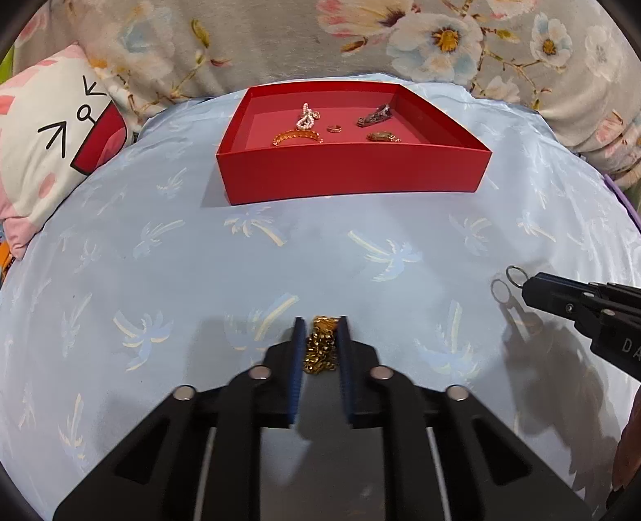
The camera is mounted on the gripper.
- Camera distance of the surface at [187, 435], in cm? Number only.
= 5.1
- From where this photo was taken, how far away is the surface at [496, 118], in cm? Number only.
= 34.9
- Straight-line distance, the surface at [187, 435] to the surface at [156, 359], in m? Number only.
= 0.085
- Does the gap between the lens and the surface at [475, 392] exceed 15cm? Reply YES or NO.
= NO.
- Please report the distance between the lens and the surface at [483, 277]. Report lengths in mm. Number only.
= 151
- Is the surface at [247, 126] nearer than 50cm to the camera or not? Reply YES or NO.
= YES.
